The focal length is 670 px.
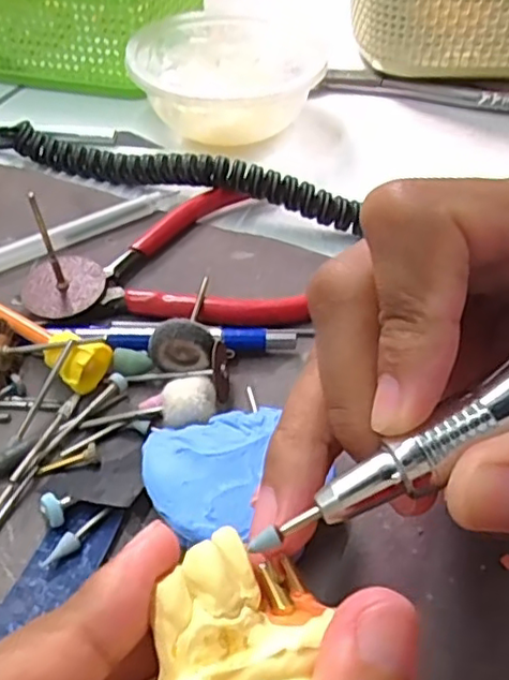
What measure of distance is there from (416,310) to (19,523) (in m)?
0.139

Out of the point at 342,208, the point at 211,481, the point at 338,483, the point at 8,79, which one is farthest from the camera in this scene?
the point at 8,79

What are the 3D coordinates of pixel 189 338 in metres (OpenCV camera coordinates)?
(-0.022, -0.001, 0.227)

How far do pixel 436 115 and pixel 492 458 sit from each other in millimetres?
306

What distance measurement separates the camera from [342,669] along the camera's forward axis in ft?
0.363

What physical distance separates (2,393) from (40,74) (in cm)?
23.8

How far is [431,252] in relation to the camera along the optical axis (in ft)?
0.409

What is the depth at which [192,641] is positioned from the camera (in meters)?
0.117

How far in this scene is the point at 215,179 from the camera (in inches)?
11.78

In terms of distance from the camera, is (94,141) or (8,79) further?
(8,79)

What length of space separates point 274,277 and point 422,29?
188mm

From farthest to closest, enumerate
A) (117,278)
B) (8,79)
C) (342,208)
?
(8,79) → (342,208) → (117,278)

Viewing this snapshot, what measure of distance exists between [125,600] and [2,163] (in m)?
0.277

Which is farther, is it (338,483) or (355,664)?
(338,483)

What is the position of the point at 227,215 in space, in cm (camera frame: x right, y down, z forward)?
(-1.3, -5.8, 30.8)

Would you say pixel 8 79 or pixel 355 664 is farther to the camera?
pixel 8 79

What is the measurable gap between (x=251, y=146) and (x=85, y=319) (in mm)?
153

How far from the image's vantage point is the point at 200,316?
257 mm

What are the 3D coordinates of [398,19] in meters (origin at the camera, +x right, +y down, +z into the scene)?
(0.079, -0.177, 0.360)

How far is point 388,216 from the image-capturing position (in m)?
0.127

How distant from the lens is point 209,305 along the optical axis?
257 millimetres

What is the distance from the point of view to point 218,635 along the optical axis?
117 mm

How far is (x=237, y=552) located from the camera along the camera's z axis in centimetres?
12.5
